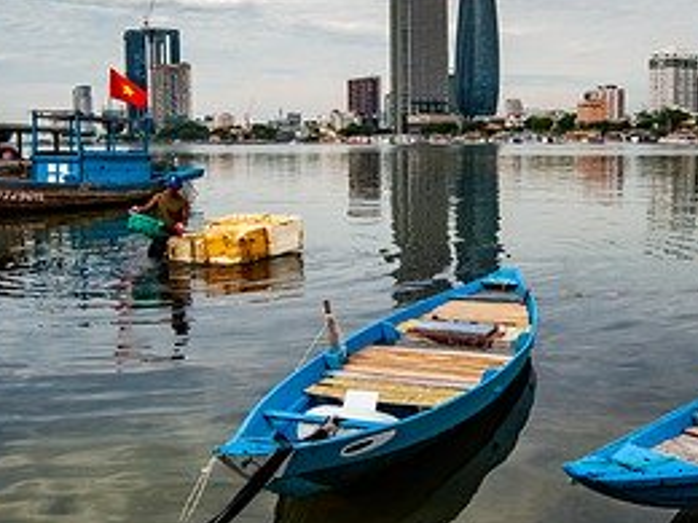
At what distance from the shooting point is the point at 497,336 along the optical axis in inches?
640

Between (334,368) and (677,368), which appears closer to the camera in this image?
(334,368)

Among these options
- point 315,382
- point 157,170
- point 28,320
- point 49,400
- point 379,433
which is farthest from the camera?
point 157,170

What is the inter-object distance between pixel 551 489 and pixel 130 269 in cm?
2090

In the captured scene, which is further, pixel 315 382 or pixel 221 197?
pixel 221 197

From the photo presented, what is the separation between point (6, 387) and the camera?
1673 centimetres

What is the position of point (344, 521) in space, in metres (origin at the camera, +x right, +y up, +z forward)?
(-0.04, -3.15, 11.41)

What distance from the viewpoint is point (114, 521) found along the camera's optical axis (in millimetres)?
11239

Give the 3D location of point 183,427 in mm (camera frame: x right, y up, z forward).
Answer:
(-2483, -2527, 14455)

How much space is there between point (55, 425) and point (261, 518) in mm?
4731

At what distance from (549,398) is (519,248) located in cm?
2088

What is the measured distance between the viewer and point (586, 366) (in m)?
18.2

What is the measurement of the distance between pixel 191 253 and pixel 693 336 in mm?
16416

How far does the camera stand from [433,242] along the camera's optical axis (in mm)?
39190

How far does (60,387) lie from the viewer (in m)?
16.7

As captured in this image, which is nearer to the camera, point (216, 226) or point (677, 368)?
point (677, 368)

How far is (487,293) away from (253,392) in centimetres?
591

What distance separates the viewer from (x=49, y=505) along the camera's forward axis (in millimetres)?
11696

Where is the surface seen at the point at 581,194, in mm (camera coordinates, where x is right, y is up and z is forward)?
(15826, 4532, 64031)

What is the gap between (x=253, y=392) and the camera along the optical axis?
1628 centimetres

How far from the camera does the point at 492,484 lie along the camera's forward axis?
12.4 metres

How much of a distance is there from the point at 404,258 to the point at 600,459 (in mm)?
24397

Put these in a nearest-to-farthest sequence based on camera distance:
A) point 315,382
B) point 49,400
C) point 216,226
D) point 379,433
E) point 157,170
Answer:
1. point 379,433
2. point 315,382
3. point 49,400
4. point 216,226
5. point 157,170
